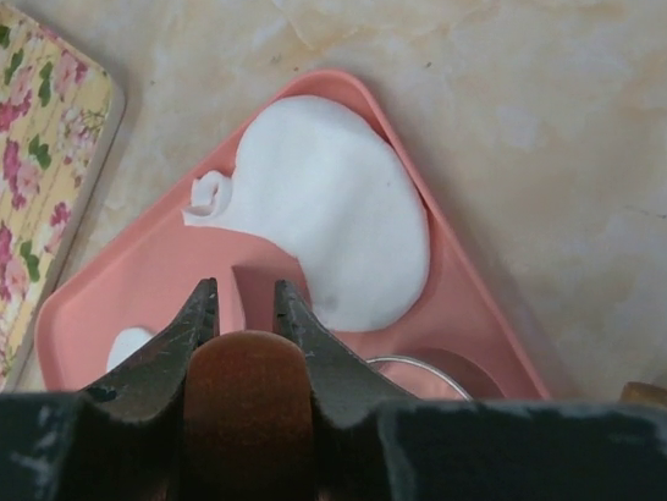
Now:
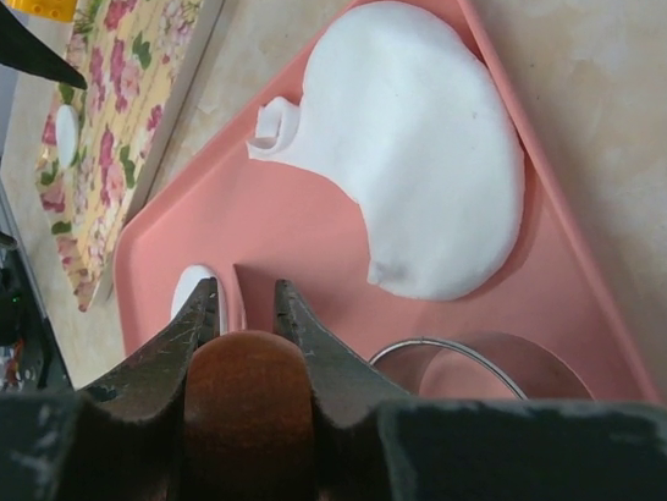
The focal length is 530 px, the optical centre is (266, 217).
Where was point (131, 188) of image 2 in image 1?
[36, 282]
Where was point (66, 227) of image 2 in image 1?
out of view
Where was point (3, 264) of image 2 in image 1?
out of view
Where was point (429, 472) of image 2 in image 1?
on the gripper
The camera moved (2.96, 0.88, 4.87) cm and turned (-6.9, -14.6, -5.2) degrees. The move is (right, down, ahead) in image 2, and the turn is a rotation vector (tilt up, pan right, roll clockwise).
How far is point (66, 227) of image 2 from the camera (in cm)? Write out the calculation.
Match in image 1: out of view, so can't triangulate
Depth ≈ 50.6 cm
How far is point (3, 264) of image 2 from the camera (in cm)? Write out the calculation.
Match in image 1: out of view, so can't triangulate
Depth ≈ 67.7 cm
